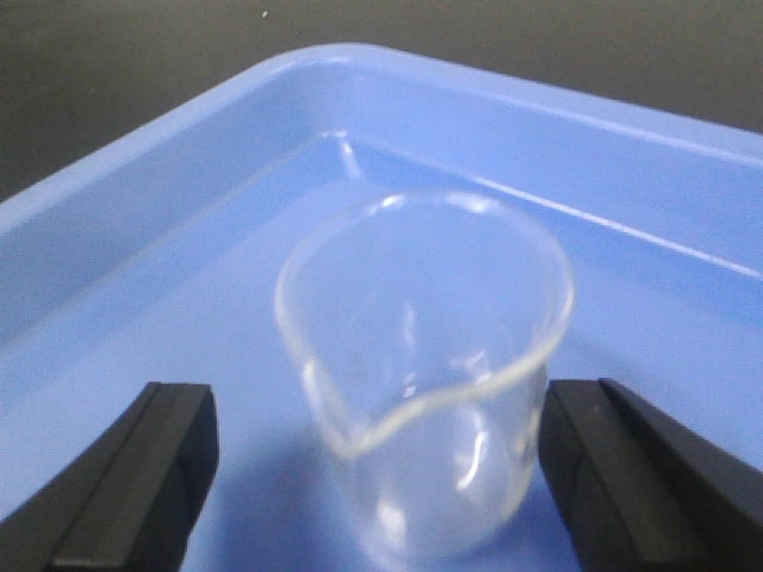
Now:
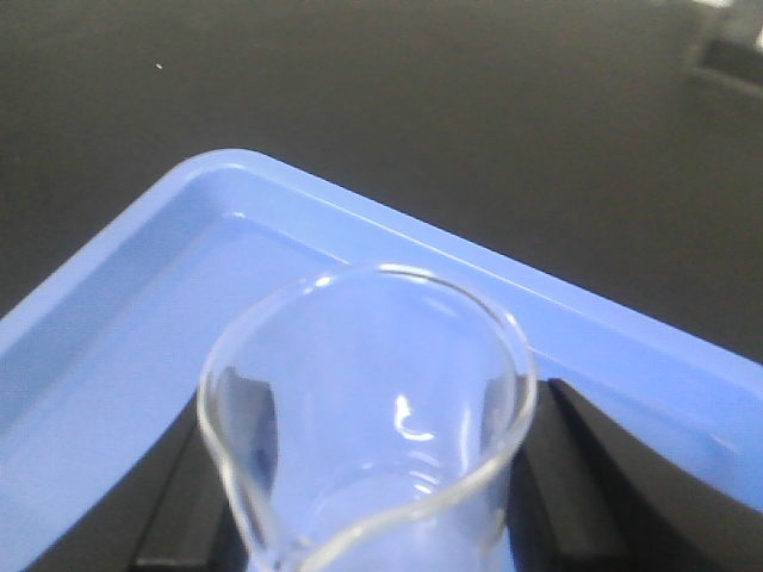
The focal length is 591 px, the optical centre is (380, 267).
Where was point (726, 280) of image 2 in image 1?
out of view
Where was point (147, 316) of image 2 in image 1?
[199, 248]
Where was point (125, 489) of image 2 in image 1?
on the gripper
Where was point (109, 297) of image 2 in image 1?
[147, 209]
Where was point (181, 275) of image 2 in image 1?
[255, 202]
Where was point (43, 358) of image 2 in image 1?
[35, 275]
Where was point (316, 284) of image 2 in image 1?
moved
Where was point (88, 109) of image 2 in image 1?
[179, 51]
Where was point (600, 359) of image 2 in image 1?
out of view
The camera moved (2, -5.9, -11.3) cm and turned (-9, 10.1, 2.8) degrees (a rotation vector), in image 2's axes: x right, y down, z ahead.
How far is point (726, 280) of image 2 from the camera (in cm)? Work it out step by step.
In image 1: out of view, so can't triangulate
Depth by eye ≈ 32.1 cm
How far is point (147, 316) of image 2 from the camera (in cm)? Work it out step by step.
In image 1: (199, 248)
Lens distortion: small
Without the rotation = (199, 248) rotated by (9, -10.1, -2.8) degrees = (69, 161)
Disparity in y = 161 - 316 = -155 px
Pixels from centre = 161 - 267 = -106 px
Depth = (focal length × move down - pixels from centre × move ahead) / disparity = (591 × (-5.9) - (-106) × (-11.3)) / (-155) = (-3486.9 - 1197.8) / (-155) = -4684.7 / (-155) = 30.2 cm
